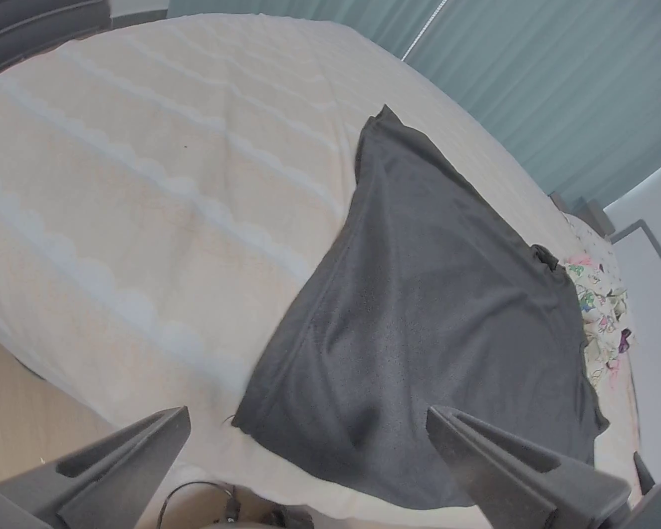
Depth to pixel (271, 372), please.
11.7 cm

Pixel (215, 434) is how far from the camera?
10.1 cm

Roughly how far is pixel (271, 372) from pixel (149, 85) in the actual scene?
27.5 cm

From the camera, how far is pixel (148, 162)?
14.4 cm

In this image, is pixel (128, 271) over 20 cm away from the camera? Return a boolean.
false

